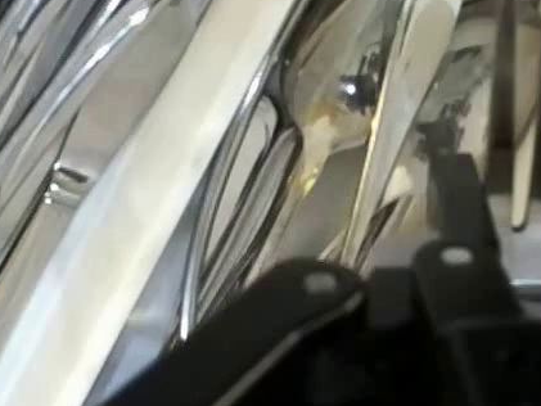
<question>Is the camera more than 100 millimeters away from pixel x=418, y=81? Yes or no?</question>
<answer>Yes</answer>
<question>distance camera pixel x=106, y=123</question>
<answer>254 millimeters</answer>
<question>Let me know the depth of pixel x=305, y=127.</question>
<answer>259 millimeters</answer>
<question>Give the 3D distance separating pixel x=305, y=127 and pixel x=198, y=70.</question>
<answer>36 millimeters</answer>
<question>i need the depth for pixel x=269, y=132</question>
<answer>260 millimeters</answer>
